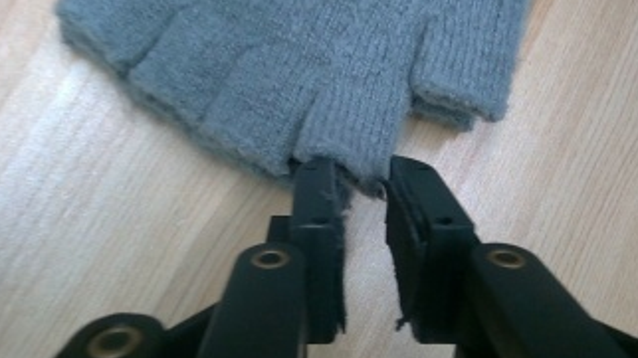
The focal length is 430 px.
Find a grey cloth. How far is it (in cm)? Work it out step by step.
Location: (288, 56)
Endpoints: (121, 77), (510, 77)
Size in pixels = 510 - 121 = 389 px
True size ≈ 11.1 cm
Distance = focal length × true size / size in pixels = 430 × 11.1 / 389 = 12.3 cm
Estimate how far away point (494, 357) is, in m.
0.072
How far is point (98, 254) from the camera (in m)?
0.115
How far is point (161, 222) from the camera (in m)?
0.119
